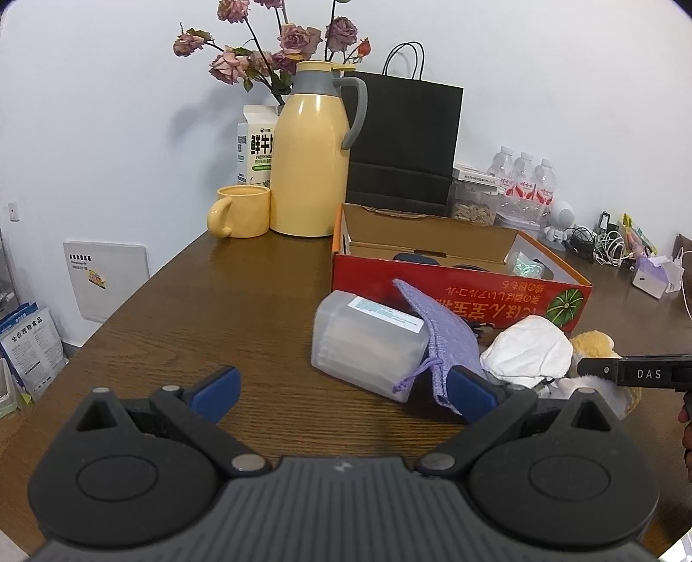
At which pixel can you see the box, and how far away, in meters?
(459, 285), 0.321 meters

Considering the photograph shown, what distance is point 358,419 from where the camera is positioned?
0.740ft

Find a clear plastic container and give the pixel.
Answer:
(368, 342)

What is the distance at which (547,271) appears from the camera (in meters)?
0.42

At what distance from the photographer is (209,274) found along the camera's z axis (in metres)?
0.41

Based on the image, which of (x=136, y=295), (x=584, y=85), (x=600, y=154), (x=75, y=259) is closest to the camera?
(x=136, y=295)

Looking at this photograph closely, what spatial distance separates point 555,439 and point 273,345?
262 mm

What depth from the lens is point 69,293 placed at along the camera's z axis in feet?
3.11

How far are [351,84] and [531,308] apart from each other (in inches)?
16.98

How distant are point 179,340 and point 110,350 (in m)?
0.07

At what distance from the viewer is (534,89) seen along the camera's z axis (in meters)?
0.61

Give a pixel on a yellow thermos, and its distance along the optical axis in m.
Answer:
(309, 160), 0.501 m

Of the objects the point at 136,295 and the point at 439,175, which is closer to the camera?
the point at 136,295

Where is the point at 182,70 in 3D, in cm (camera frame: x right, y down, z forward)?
(-42.9, -58.1, 63.2)

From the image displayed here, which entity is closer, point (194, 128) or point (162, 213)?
point (194, 128)

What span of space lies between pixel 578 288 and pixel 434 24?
0.69 metres

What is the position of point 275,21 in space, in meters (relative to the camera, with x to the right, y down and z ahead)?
(-0.169, -0.662, 0.579)

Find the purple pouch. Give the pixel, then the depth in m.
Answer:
(446, 342), 0.219 m

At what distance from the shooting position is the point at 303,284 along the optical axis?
15.97 inches

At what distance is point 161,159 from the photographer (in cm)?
74.4

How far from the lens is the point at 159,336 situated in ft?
0.92
